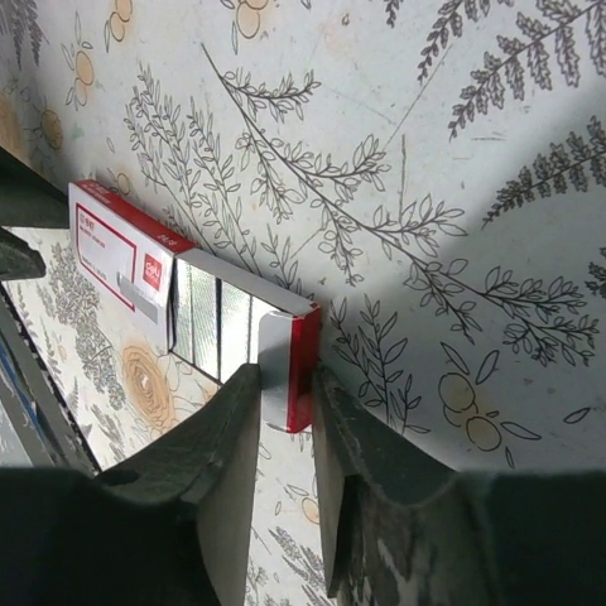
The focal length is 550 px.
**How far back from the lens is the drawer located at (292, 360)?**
14.4cm

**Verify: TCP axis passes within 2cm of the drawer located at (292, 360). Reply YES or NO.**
YES

